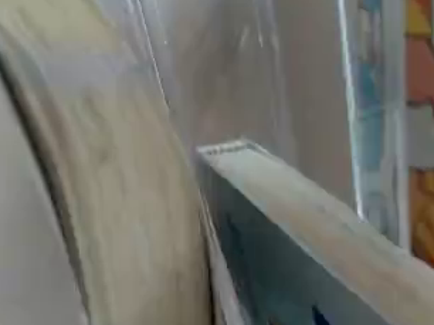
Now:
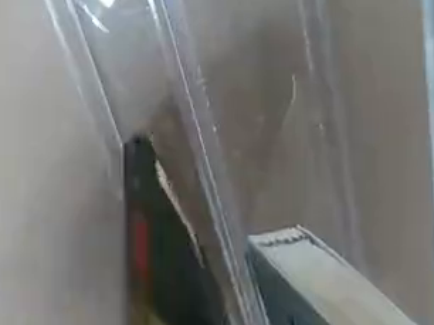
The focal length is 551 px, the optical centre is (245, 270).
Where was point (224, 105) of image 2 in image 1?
[174, 37]
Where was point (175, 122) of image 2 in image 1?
hidden
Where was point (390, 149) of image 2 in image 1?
[329, 87]
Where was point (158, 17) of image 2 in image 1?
out of view
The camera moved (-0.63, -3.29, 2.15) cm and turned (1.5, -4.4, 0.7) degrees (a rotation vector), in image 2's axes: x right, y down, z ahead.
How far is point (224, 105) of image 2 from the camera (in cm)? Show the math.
Same point in image 1: (174, 37)
Lens distortion: small
Corrected for the turn = (174, 37) rotated by (-1.5, 4.4, -0.7) degrees = (215, 56)
Shift in y = 56 − 105 = -49 px
Pixels from centre = 56 − 270 = -214 px
Depth = (focal length × move down − pixels from centre × move ahead) ÷ shift = (551 × (-3.29) − (-214) × 2.15) ÷ (-49) = (-1812.79 − (-460.1)) ÷ (-49) = -1352.69 ÷ (-49) = 27.6 cm
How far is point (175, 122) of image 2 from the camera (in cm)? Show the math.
Same point in image 1: hidden, so can't triangulate
Depth ≈ 27.2 cm
